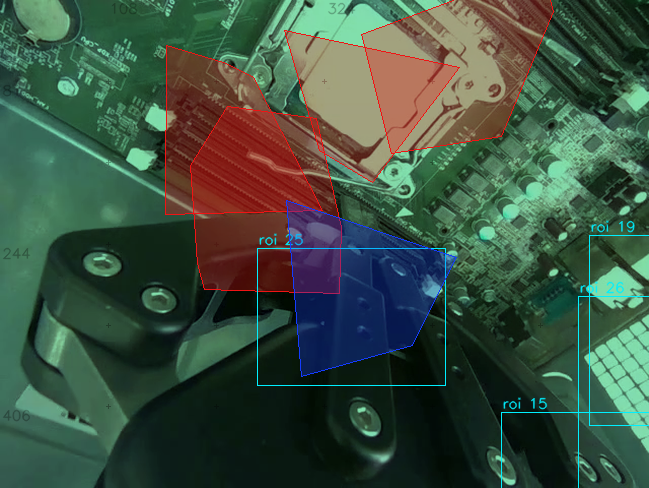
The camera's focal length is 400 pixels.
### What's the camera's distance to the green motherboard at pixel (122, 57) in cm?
approximately 16.4 centimeters

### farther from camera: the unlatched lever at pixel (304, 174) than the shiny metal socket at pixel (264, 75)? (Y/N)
Y

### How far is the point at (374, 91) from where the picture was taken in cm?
approximately 16.2 centimeters

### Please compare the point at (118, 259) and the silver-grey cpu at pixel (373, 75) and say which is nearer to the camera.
the point at (118, 259)

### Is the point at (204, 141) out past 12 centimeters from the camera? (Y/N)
Y

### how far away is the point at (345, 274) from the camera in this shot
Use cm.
approximately 10.1 centimeters

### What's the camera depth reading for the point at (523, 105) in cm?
approximately 17.2 centimeters

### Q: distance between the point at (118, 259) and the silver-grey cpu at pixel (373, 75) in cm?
approximately 12.4 centimeters

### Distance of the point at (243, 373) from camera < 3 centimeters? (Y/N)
N

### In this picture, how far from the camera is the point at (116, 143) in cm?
approximately 18.4 centimeters

